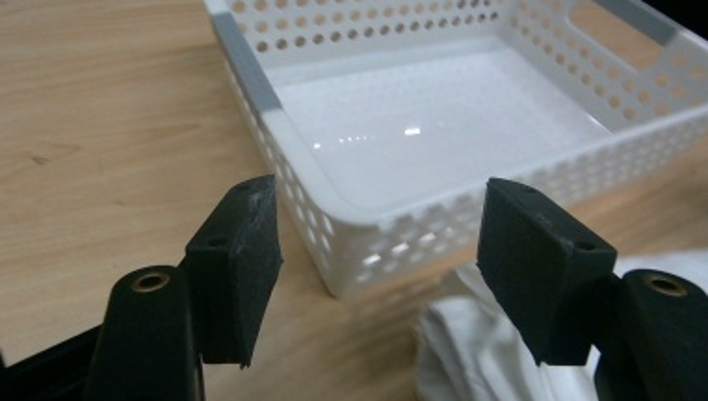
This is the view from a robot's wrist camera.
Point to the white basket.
[350, 223]
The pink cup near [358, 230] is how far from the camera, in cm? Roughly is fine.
I can't tell, because I don't see any pink cup.
